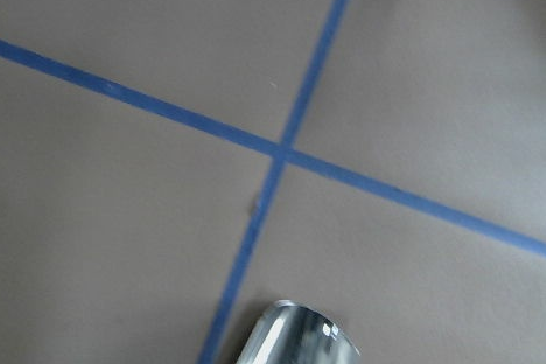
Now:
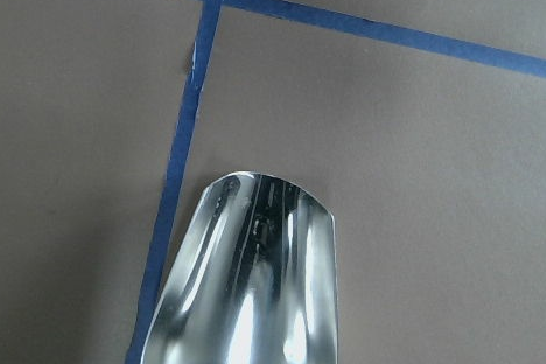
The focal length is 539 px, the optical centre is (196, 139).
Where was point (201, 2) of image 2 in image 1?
[269, 158]
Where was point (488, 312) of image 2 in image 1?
out of view
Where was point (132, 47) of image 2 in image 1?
[209, 188]
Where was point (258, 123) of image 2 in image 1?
[302, 262]
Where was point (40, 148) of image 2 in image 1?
[120, 264]
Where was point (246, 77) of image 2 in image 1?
[297, 223]
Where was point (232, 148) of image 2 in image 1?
[279, 281]
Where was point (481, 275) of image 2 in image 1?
out of view
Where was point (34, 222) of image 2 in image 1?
[107, 327]
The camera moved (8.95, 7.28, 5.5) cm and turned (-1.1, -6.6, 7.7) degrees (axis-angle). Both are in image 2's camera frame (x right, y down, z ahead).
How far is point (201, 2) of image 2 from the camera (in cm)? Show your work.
Match in image 1: (269, 158)
Lens distortion: small
Without the rotation = (269, 158) rotated by (1.1, 6.6, -7.7) degrees = (335, 134)
Disparity in x = 335 - 201 = 134 px
Pixels from centre = 335 - 196 = 139 px
Depth = (focal length · move right - pixels from centre · move ahead) / disparity = (539 · 8.95 - 139 · 5.5) / 134 = (4824.05 - 764.5) / 134 = 4059.55 / 134 = 30.3 cm
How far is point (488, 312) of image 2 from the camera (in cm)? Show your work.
Match in image 1: out of view, so can't triangulate
Depth by eye ≈ 31.0 cm
